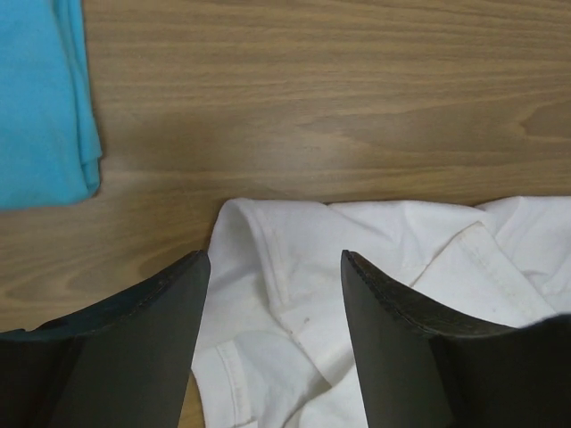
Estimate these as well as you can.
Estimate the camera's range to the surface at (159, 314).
3.8 inches
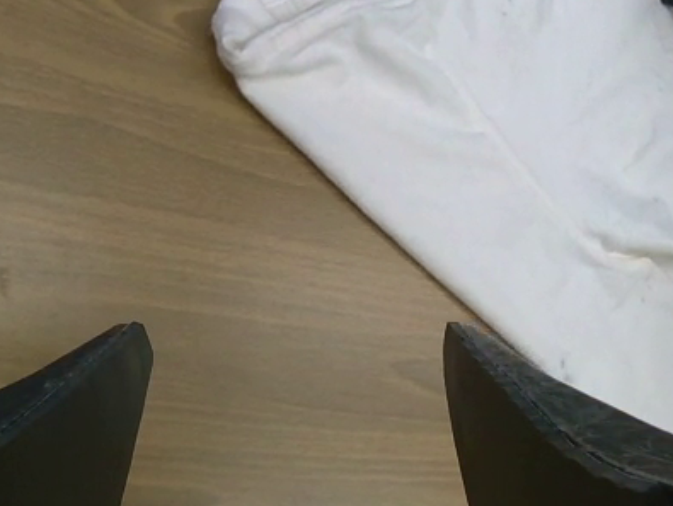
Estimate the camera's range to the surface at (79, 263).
10.8 inches
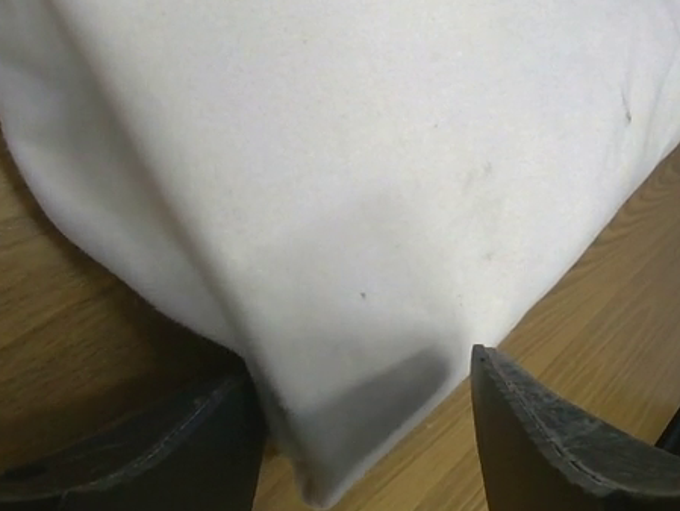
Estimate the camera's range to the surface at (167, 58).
4.1 inches
